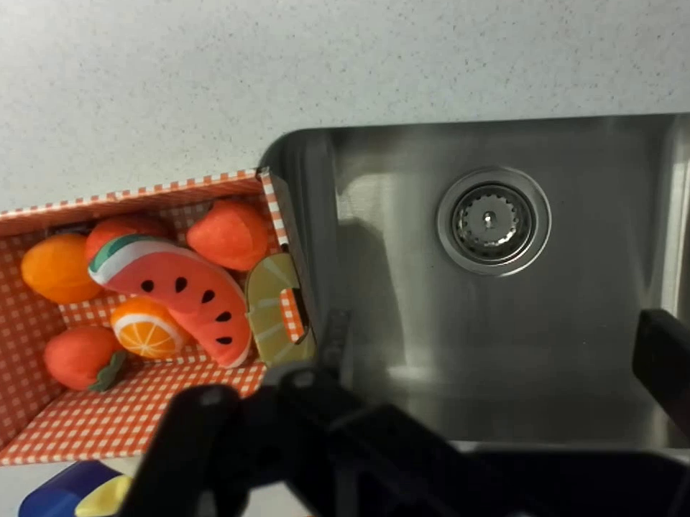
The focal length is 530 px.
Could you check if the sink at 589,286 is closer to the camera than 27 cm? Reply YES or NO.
NO
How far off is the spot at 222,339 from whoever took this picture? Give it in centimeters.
approximately 40 cm
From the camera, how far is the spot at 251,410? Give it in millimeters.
approximately 115 mm
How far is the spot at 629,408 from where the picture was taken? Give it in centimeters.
approximately 52 cm
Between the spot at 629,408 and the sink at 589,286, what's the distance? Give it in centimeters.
approximately 13 cm
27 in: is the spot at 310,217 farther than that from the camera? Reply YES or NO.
NO
